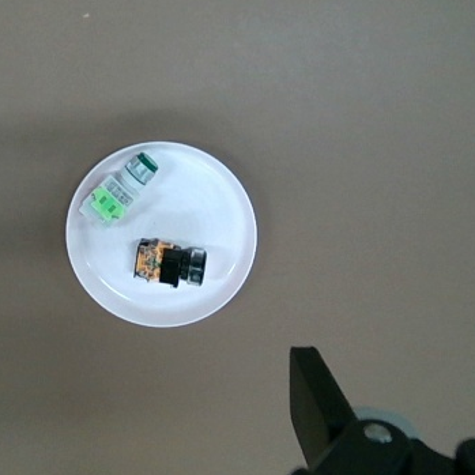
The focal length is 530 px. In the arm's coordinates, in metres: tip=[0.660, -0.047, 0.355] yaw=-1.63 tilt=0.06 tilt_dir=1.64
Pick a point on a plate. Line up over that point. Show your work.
Plate: at (195, 204)
Going straight down, the gripper lands at: (176, 183)
Offset right in the image: about 0.018 m
Offset up in the image: about -0.022 m
Image right, in the arm's axes = (cos(yaw), sin(yaw)) = (cos(-1.63), sin(-1.63)) = (-0.059, -0.998)
Image up, in the arm's axes = (-sin(yaw), cos(yaw)) = (0.998, -0.059)
Move = offset right * image right + offset up * image up = 0.018 * (-0.059, -0.998) + (-0.022) * (0.998, -0.059) = (-0.023, -0.017) m
Target = tip + move = (0.660, -0.047) + (-0.023, -0.017) = (0.637, -0.064) m
Length of the move = sqrt((-0.023)^2 + (-0.017)^2) = 0.029 m
Already lined up (within 0.02 m)? 0.029 >= 0.02, so no
